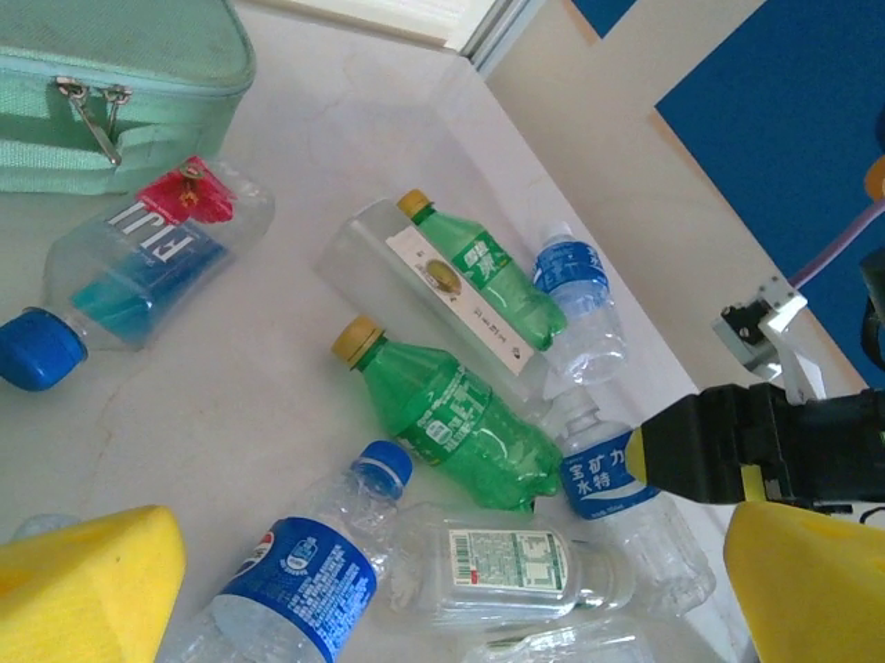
<question>Considering the white label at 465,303 and the yellow cap at 361,334, which is closer to the gripper's fingertip position?
A) the yellow cap
B) the white label</question>
<answer>A</answer>
<question>Is the gripper to the right or left of the metal zip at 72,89 in the image?
A) right
B) left</question>
<answer>A</answer>
<question>When the white label is moved to the metal zip, is the motion up or down in the image?
A) down
B) up</question>
<answer>B</answer>
